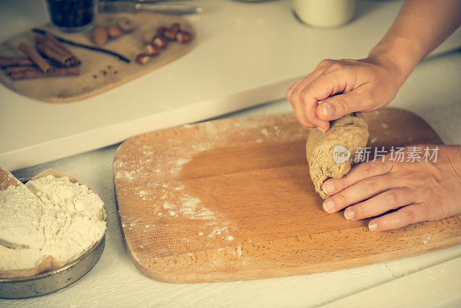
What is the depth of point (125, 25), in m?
1.36
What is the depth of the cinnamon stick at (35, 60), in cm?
128.2
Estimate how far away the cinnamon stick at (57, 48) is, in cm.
129.5
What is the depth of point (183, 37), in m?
1.34
